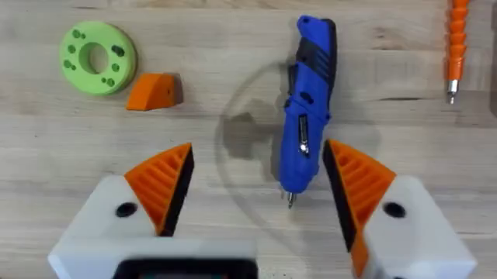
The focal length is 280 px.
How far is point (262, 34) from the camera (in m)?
0.35
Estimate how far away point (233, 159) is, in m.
0.37
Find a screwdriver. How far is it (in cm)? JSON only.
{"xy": [306, 112], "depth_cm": 31.9}
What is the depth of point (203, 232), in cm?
39.4
